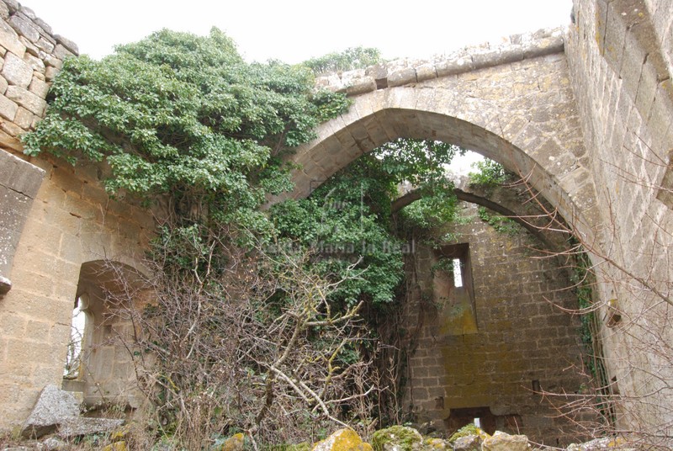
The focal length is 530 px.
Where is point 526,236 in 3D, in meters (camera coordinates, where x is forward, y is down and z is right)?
(10.01, 0.21, 3.56)

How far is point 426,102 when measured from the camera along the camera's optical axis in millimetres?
6465

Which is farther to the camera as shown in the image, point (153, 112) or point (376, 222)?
point (376, 222)

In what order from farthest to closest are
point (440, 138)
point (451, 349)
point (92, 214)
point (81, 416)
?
point (451, 349) > point (440, 138) > point (92, 214) > point (81, 416)

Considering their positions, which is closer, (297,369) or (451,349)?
(297,369)

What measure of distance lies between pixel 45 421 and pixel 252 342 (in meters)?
1.69

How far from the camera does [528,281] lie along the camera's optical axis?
9.79 meters

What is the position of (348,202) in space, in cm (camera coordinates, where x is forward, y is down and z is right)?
(717, -31, 16)

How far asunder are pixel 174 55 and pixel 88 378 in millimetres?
3690

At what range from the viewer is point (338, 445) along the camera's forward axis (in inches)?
109

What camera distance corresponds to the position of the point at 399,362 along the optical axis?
359 inches

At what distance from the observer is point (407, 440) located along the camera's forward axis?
3383 millimetres

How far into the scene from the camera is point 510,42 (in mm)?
6344

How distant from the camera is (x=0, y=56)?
15.2ft

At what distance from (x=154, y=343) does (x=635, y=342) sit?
4285 millimetres

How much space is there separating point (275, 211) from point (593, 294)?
4.08 meters

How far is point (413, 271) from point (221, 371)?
6388 mm

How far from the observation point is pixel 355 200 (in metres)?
7.32

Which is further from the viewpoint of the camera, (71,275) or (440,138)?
(440,138)

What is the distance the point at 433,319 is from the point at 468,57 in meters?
5.24

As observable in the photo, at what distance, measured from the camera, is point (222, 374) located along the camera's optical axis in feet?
13.7

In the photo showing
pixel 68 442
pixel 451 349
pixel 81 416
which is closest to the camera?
pixel 68 442

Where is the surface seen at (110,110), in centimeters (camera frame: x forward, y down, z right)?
(496, -107, -210)
